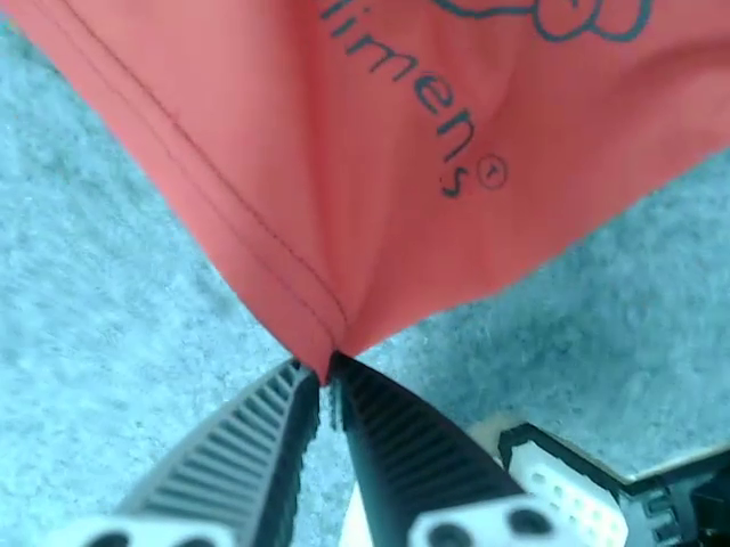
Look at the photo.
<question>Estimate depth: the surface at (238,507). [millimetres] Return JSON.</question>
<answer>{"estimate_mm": 80}</answer>
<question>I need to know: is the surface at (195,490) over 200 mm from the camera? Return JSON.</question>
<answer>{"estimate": false}</answer>
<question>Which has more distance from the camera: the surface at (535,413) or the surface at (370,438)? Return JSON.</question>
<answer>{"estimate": "surface at (535,413)"}</answer>
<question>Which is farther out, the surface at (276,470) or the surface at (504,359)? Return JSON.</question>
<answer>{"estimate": "surface at (504,359)"}</answer>
